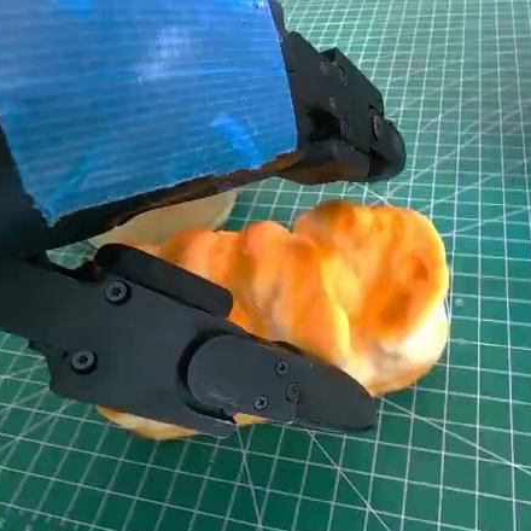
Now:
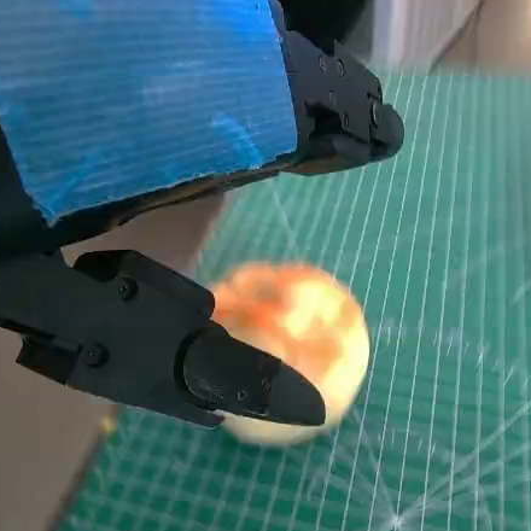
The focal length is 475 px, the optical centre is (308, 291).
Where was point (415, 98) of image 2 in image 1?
out of view
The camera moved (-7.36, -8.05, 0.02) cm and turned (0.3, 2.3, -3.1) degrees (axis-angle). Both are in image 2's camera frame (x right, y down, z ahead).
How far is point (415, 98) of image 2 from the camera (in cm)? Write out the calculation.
Match in image 1: out of view, so can't triangulate
Depth ~ 34.5 cm
